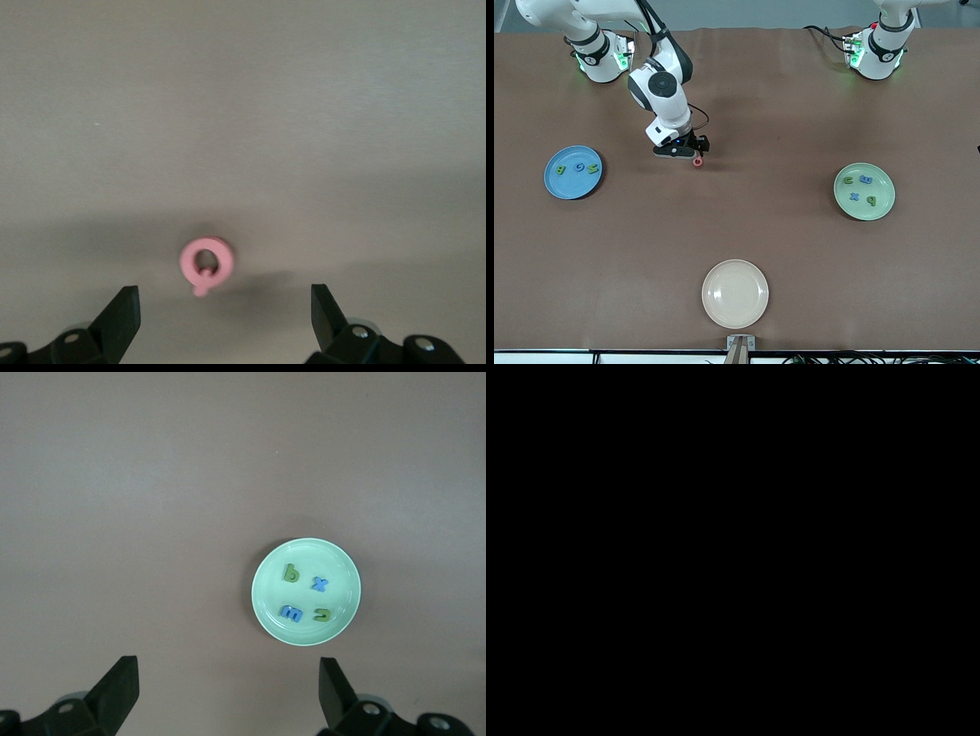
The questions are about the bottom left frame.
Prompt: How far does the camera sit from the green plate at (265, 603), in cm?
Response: 57.1 cm

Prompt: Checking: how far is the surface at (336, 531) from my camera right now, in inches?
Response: 22.4 in

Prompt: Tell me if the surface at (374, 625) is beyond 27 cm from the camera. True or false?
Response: True

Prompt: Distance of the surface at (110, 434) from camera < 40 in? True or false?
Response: True

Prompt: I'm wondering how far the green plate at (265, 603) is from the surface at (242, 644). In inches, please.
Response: 3.7 in

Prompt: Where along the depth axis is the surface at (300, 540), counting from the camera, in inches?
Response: 21.3 in

